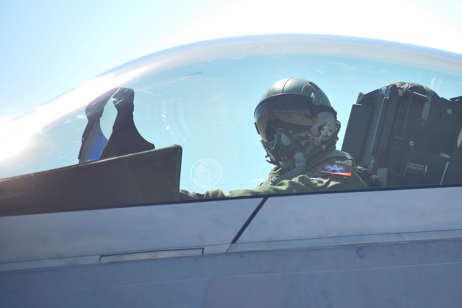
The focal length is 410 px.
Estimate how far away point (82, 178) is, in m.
0.979
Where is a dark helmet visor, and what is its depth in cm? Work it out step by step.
Location: (284, 114)
Edges: (255, 120), (311, 108)
Span in the image = √((311 − 255)² + (120 − 108)²) = 57 px
Physical span ≈ 19.2 cm
Distance from the camera = focal length × physical span / span in the image = 410 × 19.2 / 57 = 138.1 cm
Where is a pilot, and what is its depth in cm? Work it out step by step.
Location: (298, 144)
Edges: (280, 193), (319, 87)
Span in the image = √((319 − 280)² + (193 − 87)²) = 113 px
Physical span ≈ 37.3 cm
Distance from the camera = focal length × physical span / span in the image = 410 × 37.3 / 113 = 135.3 cm
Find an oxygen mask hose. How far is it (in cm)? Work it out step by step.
Location: (294, 170)
Edges: (273, 185), (304, 156)
Span in the image = √((304 − 273)² + (185 − 156)²) = 42 px
Physical span ≈ 13.7 cm
Distance from the camera = focal length × physical span / span in the image = 410 × 13.7 / 42 = 133.7 cm
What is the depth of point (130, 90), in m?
1.210
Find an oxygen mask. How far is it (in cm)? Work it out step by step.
Location: (287, 147)
Edges: (271, 160), (305, 134)
Span in the image = √((305 − 271)² + (160 − 134)²) = 43 px
Physical span ≈ 14.4 cm
Distance from the camera = focal length × physical span / span in the image = 410 × 14.4 / 43 = 137.3 cm
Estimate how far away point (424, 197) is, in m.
1.020
